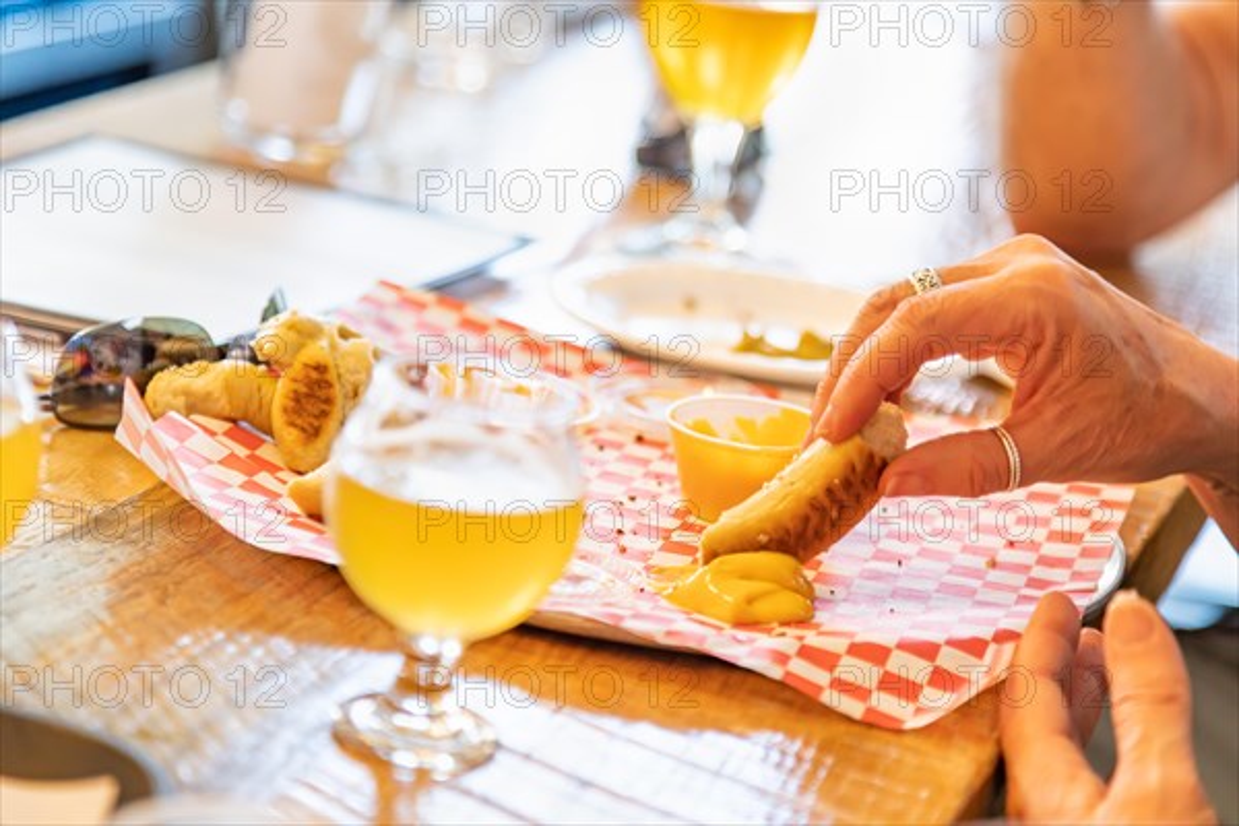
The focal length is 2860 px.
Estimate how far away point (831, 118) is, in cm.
186.4
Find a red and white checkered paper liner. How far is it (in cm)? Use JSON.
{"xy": [876, 583], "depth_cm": 107.6}
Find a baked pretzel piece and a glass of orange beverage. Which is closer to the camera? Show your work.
Baked pretzel piece: pixel (812, 496), depth ≈ 105.1 cm
Glass of orange beverage: pixel (451, 535), depth ≈ 89.1 cm
Compare the depths: 89.1 < 105.1
Closer to the camera: glass of orange beverage
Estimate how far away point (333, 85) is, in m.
1.563
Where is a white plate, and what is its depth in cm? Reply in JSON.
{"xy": [707, 312], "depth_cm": 140.2}
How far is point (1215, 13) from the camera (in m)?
1.695
